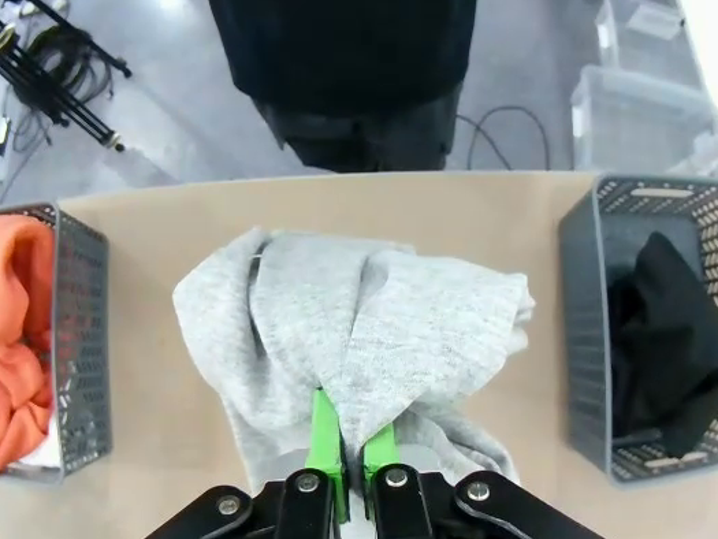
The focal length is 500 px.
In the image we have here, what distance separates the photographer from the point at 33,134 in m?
1.580

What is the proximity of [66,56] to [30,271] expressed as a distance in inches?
64.94

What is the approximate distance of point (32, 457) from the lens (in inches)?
17.69

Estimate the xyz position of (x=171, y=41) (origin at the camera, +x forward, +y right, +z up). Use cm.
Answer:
(159.5, -68.1, 82.9)

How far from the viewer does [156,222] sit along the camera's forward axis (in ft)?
1.891

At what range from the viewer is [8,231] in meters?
0.399

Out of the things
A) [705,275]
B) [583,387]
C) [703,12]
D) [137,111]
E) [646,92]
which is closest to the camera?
[583,387]

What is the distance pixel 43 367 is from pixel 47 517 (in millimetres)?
266

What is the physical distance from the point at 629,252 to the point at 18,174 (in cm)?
194.1

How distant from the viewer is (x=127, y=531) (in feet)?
1.717

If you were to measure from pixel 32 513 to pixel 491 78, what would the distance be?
65.17 inches

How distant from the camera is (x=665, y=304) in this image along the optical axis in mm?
385

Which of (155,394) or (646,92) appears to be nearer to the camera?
(155,394)

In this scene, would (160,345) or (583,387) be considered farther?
(160,345)

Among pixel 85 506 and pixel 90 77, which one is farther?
pixel 90 77

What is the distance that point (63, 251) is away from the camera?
1.514ft

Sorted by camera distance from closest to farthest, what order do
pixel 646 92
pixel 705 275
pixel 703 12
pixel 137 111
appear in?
pixel 705 275 → pixel 703 12 → pixel 646 92 → pixel 137 111

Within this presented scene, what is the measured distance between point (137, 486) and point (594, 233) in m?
0.587

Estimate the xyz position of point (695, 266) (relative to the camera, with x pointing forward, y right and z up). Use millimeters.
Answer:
(534, 427, 10)

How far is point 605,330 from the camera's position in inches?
16.22

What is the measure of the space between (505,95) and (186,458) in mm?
1437

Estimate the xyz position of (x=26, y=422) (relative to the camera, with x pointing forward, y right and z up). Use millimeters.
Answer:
(432, -358, -157)

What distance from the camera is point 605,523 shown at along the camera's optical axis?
0.499 m
